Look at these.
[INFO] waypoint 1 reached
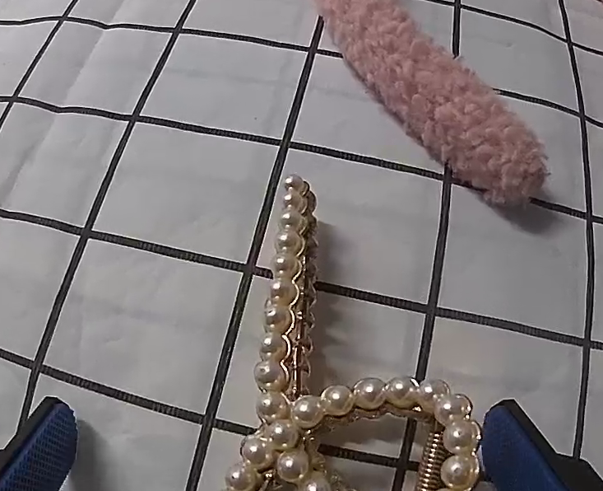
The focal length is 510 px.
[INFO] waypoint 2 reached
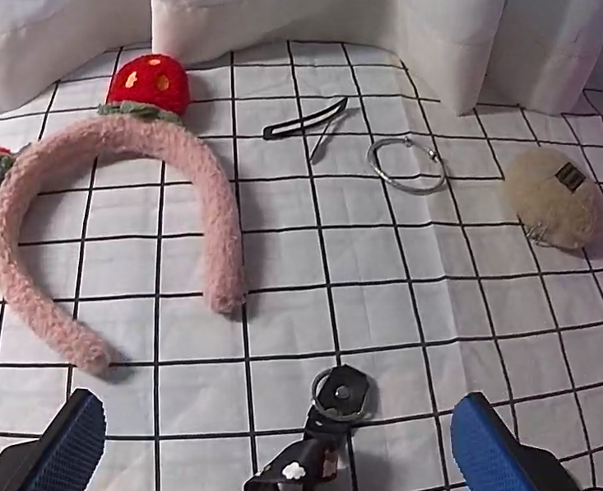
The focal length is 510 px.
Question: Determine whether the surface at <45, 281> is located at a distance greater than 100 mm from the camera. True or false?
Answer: true

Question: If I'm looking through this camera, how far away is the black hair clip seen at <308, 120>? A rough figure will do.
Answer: Around 328 mm.

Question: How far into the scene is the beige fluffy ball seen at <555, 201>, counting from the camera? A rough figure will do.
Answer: Roughly 281 mm from the viewpoint.

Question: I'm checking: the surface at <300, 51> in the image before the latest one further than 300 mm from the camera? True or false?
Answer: false

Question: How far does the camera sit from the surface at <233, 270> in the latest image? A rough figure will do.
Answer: Its depth is about 254 mm.

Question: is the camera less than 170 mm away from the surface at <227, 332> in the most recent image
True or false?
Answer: false

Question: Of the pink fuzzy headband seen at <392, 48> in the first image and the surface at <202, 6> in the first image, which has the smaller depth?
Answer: Looks like the pink fuzzy headband seen at <392, 48> in the first image.

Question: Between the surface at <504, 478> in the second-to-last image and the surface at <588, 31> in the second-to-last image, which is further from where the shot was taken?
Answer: That would be the surface at <588, 31> in the second-to-last image.

